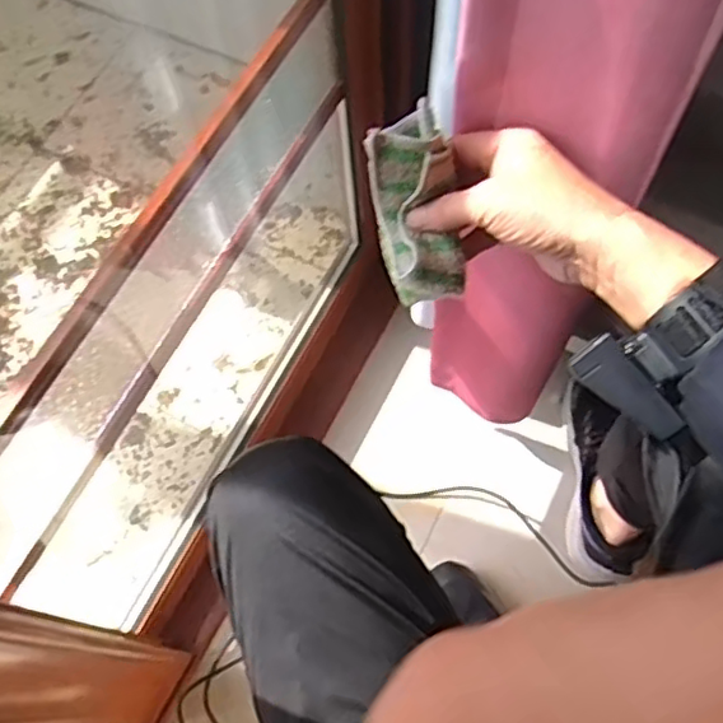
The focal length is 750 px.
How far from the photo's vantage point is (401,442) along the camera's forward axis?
3.266 feet

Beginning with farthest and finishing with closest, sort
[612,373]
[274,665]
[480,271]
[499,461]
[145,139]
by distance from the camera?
[145,139], [499,461], [480,271], [274,665], [612,373]

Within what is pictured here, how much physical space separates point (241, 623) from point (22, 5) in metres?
1.290

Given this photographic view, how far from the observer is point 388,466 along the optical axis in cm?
99.8

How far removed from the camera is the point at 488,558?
0.852 m

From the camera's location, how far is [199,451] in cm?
102.4

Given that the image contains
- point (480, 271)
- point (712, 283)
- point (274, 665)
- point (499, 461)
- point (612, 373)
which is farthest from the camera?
point (499, 461)

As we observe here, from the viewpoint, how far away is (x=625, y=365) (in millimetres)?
426

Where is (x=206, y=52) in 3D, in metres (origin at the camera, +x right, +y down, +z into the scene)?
(-0.271, -0.541, 1.309)

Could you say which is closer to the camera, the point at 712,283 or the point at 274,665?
the point at 712,283

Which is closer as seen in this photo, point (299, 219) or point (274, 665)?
point (274, 665)

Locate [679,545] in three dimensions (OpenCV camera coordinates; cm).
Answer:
(19.6, 11.4, 46.1)

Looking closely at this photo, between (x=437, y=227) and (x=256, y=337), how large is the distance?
2.122 ft

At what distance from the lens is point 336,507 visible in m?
0.510

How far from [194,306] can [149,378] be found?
0.231 feet

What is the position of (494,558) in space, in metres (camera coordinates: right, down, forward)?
(0.151, 0.223, 0.847)

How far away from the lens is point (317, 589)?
0.480 m

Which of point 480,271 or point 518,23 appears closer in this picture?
point 518,23

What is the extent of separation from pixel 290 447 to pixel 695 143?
41.8 centimetres

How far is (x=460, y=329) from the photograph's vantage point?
0.729 metres

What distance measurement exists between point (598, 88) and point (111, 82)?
1102mm

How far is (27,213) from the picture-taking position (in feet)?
3.889

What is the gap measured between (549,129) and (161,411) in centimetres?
74.1
